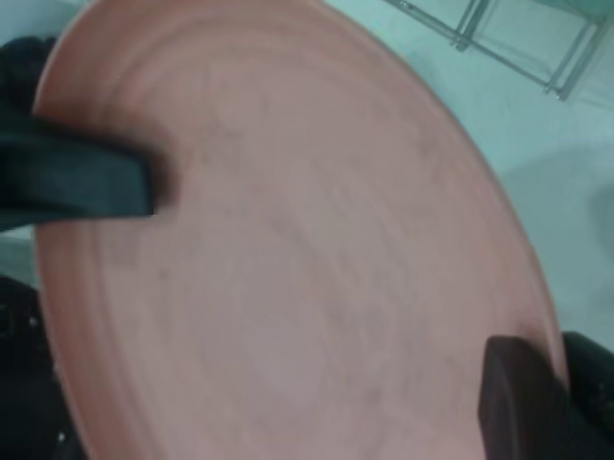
The distance from the camera to the plate rack at <511, 66> is 31.6 centimeters.
The distance from the camera to pixel <35, 197> is 19.5 centimeters.
The distance from the camera to pixel <238, 90> is 16.3 centimeters.
